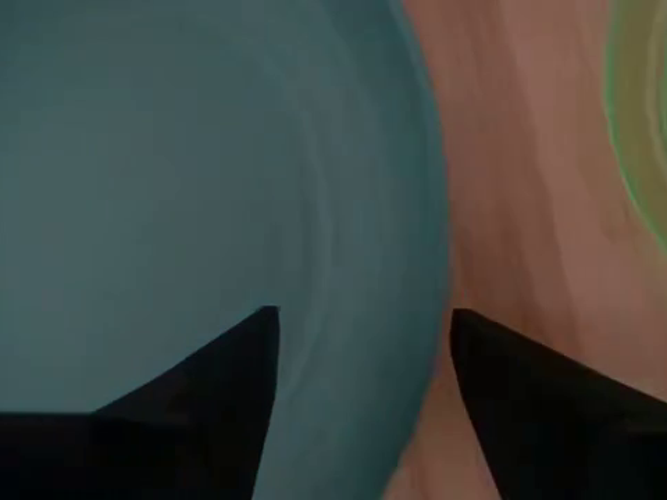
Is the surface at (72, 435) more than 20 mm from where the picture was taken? Yes
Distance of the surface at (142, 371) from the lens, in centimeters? ~13.2 cm
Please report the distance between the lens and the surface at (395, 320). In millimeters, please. ~118 mm
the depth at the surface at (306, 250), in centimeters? ~12.3 cm
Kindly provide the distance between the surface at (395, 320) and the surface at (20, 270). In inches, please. ~4.7 in
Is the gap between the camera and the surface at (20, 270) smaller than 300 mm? Yes
